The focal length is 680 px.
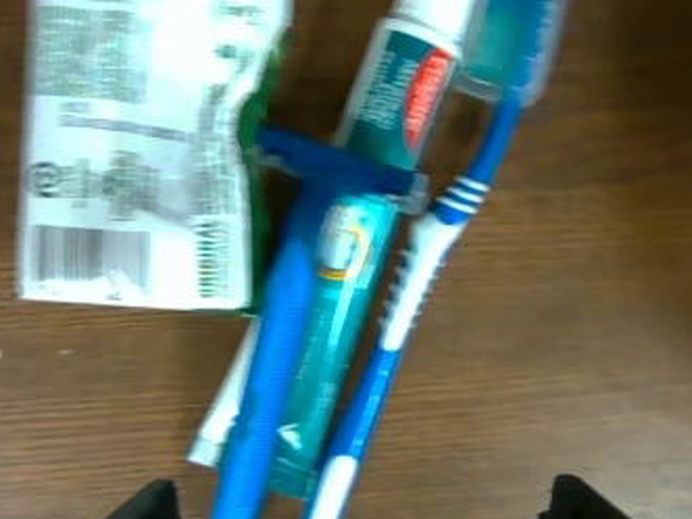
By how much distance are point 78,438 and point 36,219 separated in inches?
2.64

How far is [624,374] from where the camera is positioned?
0.200 m

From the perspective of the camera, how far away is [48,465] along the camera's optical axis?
18.4 cm

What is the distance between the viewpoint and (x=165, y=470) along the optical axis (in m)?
0.187

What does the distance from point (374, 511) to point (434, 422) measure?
0.032 metres

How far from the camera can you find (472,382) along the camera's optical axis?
195mm

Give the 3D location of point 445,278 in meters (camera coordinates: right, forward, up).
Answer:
(0.028, 0.192, -0.005)

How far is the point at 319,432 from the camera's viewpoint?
18.3 centimetres

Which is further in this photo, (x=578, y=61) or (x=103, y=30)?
(x=578, y=61)

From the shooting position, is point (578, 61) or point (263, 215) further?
point (578, 61)

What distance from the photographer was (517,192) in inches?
7.59

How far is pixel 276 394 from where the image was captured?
0.168 m

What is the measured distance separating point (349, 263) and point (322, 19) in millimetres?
67

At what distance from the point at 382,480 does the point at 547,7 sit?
0.137 metres

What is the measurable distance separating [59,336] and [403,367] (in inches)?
3.69

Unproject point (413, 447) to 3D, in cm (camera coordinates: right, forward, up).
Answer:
(2.0, 19.5, -5.5)

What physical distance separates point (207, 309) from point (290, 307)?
19 mm

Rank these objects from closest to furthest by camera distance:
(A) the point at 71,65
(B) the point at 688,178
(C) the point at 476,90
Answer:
(A) the point at 71,65, (C) the point at 476,90, (B) the point at 688,178

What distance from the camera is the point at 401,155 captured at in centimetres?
16.6

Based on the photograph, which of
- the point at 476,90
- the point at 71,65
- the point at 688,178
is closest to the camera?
the point at 71,65

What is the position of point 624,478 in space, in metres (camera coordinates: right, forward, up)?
(0.086, 0.203, -0.067)

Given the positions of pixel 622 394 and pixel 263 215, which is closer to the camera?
pixel 263 215

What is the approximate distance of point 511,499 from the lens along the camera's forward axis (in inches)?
7.86
